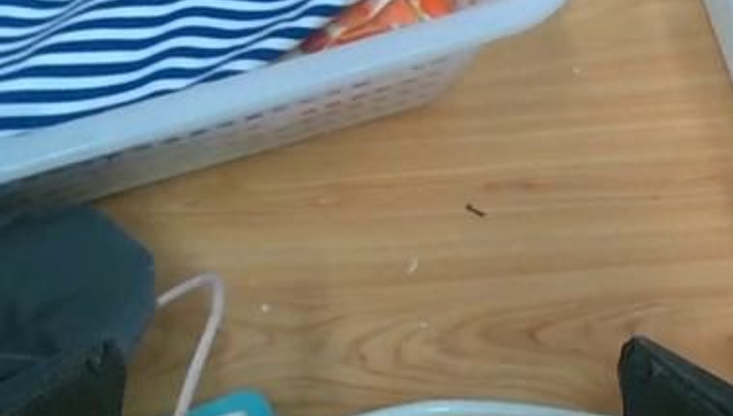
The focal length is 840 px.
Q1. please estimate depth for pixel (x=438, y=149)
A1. About 0.378 meters.

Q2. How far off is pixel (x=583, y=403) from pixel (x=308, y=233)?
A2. About 0.134 meters.

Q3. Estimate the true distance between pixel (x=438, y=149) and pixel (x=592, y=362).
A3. About 0.115 meters.

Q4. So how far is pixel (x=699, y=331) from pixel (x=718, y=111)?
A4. About 0.108 meters.

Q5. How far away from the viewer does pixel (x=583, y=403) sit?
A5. About 0.328 meters.

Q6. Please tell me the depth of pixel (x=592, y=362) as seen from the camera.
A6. About 0.336 meters.

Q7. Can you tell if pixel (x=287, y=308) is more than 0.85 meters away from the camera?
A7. No.

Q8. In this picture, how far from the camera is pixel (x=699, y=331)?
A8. About 0.341 meters.

